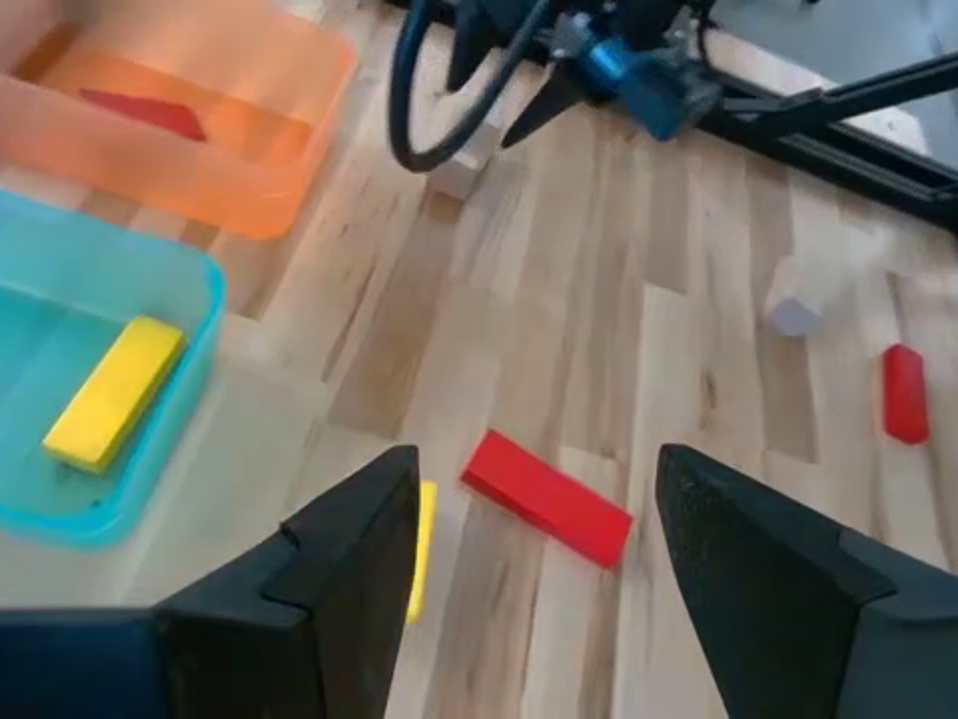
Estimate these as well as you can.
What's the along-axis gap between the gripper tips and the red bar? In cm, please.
19.2 cm.
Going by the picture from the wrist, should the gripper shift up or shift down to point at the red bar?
Down.
